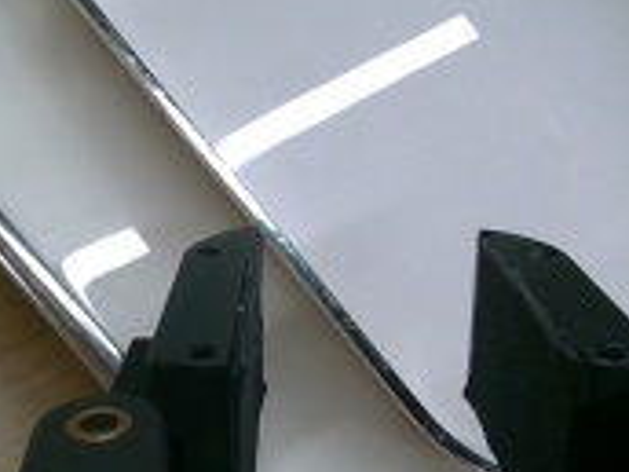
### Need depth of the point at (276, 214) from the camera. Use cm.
about 14.8 cm

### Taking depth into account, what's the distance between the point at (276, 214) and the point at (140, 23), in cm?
about 4.6 cm

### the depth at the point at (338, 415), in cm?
about 13.5 cm

